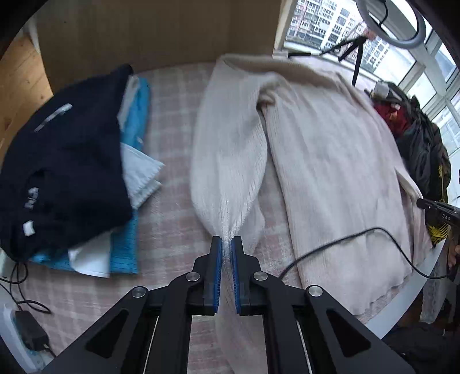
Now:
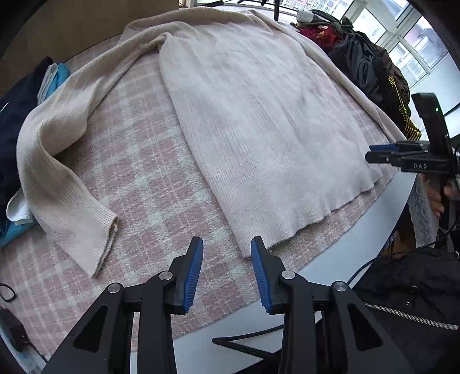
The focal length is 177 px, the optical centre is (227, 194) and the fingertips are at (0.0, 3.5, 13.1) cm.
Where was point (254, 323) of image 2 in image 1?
out of view
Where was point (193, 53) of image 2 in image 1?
[300, 131]
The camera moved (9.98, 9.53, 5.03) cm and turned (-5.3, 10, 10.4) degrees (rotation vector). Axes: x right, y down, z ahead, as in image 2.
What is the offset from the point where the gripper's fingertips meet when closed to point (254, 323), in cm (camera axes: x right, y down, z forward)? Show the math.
Same point in image 1: out of view, so can't triangulate
Depth by eye ≈ 12.4 cm
Right of the camera ≈ 2.4 cm
Down from the camera ≈ 11.4 cm
Offset = (right, down, depth) − fingertips = (2.4, 11.4, 12.4) − (0.0, 3.5, 13.1) = (2.4, 7.9, -0.7) cm
If I closed now, would that point be between the fingertips? no
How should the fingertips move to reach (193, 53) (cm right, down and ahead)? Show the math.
Same point in image 1: (300, 131)
Lens distortion: too large to triangulate
Depth by eye ≈ 18.8 cm
Right of the camera ≈ -4.9 cm
Down from the camera ≈ -20.0 cm
Offset = (right, down, depth) − fingertips = (-4.9, -20.0, 18.8) − (0.0, 3.5, 13.1) = (-4.9, -23.5, 5.7) cm
If I closed now, would that point be between the fingertips? no
